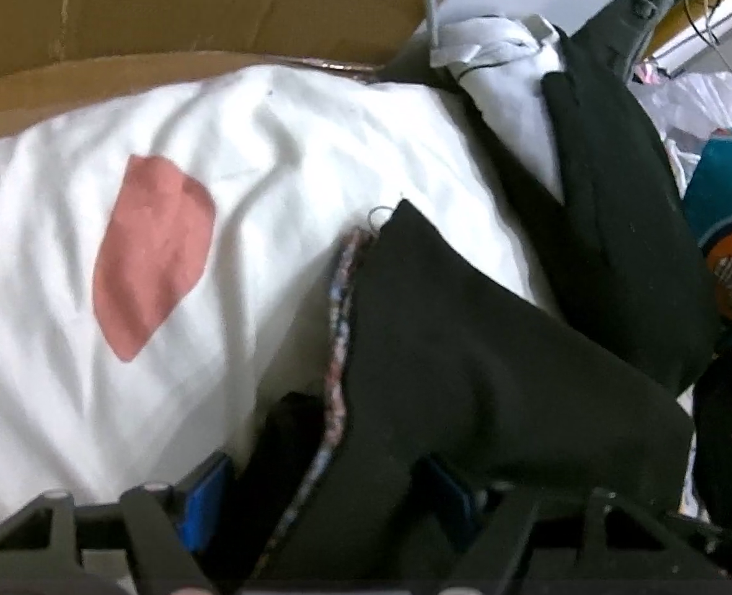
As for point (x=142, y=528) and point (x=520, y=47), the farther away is point (x=520, y=47).
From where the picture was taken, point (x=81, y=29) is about 0.181 metres away.
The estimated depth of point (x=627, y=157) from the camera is 0.295 metres.
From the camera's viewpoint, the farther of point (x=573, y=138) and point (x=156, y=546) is point (x=573, y=138).
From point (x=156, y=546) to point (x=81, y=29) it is 0.250 metres.
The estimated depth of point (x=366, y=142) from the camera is 0.229 metres.
